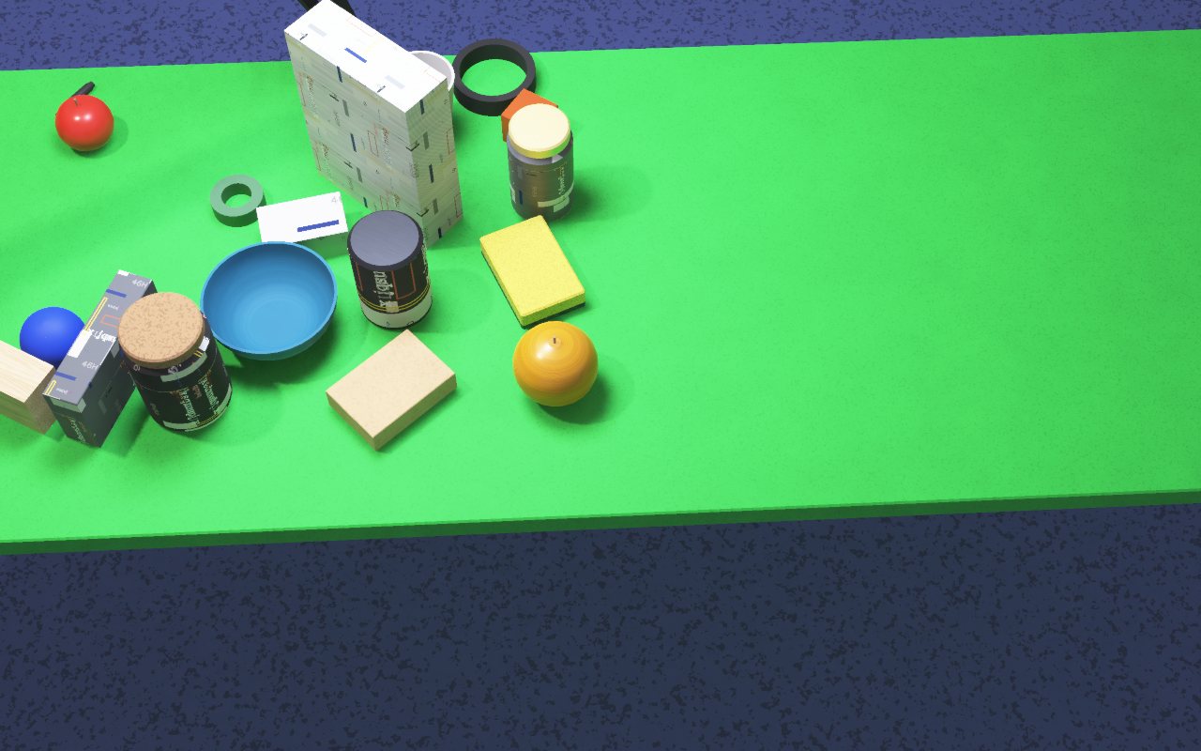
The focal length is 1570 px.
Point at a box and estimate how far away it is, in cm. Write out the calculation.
Pixel: (391, 389)
Opposite edges: (348, 422), (434, 355)
Apparent size = sqrt((434 - 348)^2 + (422 - 355)^2) = 109 px
Actual size ≈ 10.8 cm
Depth = focal length * actual size / apparent size = 1570 * 10.8 / 109 = 155.6 cm
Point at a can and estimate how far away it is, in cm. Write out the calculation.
Pixel: (390, 268)
Opposite edges: (380, 210), (399, 329)
Apparent size = sqrt((399 - 380)^2 + (329 - 210)^2) = 121 px
Actual size ≈ 12.4 cm
Depth = focal length * actual size / apparent size = 1570 * 12.4 / 121 = 160.9 cm
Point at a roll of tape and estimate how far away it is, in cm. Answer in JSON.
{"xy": [489, 53], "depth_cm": 177.9}
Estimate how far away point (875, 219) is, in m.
1.670
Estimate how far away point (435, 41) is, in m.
2.716
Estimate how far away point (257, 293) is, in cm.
160.8
